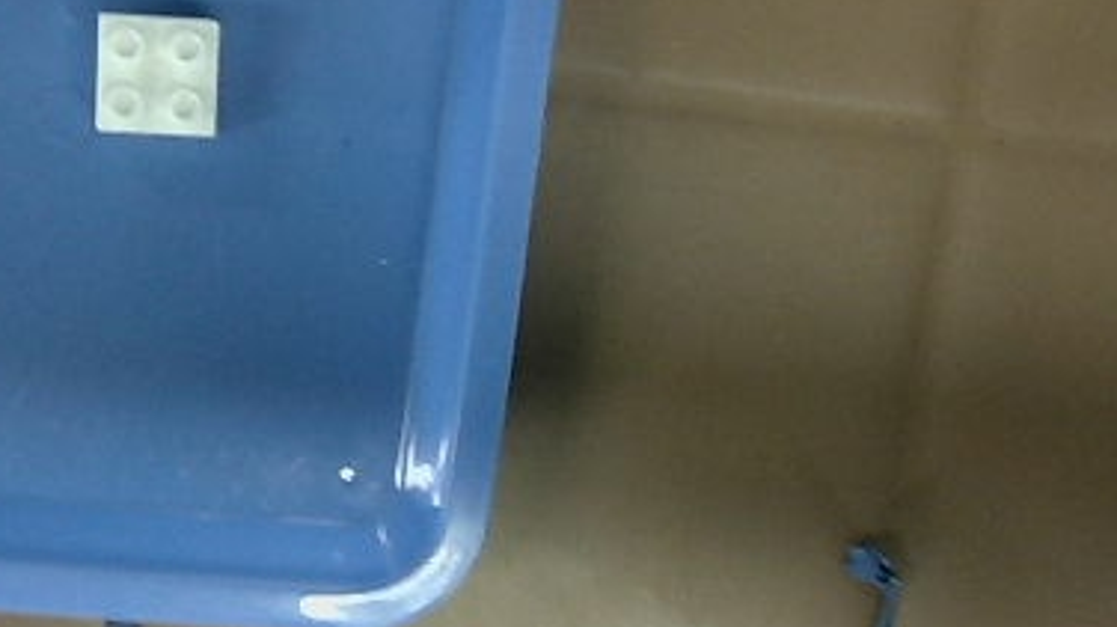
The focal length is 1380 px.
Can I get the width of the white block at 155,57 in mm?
32 mm.
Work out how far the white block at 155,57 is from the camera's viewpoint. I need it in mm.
373 mm.
